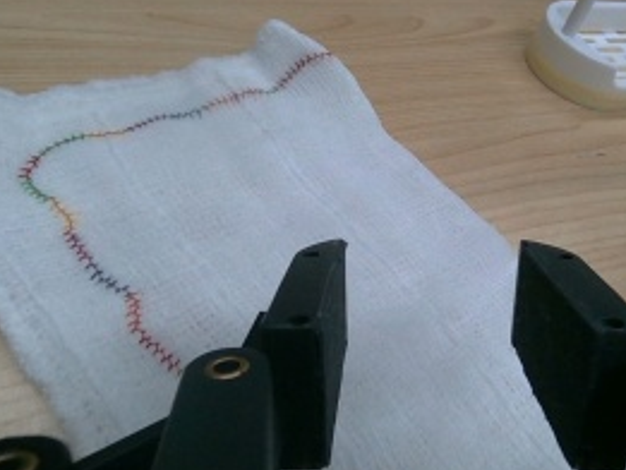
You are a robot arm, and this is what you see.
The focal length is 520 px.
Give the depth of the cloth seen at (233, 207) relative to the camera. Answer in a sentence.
The depth at the cloth seen at (233, 207) is 18.0 cm.
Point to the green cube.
I can't find the green cube in this picture.
